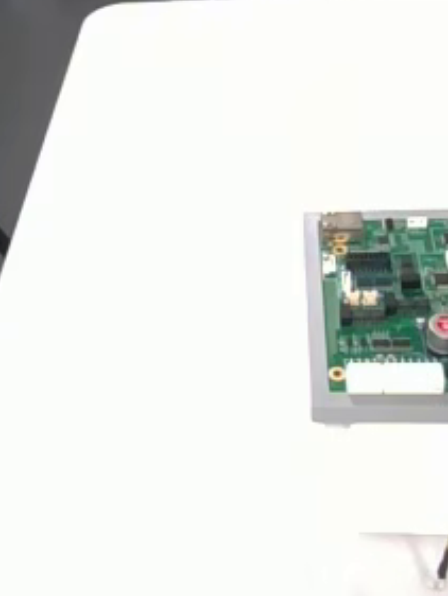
Which is nearest the camera out of the spot at pixel (x=187, y=49) and the spot at pixel (x=7, y=85)? Tell me briefly.
Answer:
Closer: the spot at pixel (x=187, y=49)
Which is nearest the camera out of the spot at pixel (x=113, y=342) and the spot at pixel (x=415, y=217)? Tell me briefly.
Answer:
Closer: the spot at pixel (x=415, y=217)
Which is nearest the camera out of the spot at pixel (x=370, y=45) and the spot at pixel (x=145, y=221)? Tell me briefly.
Answer:
Closer: the spot at pixel (x=145, y=221)
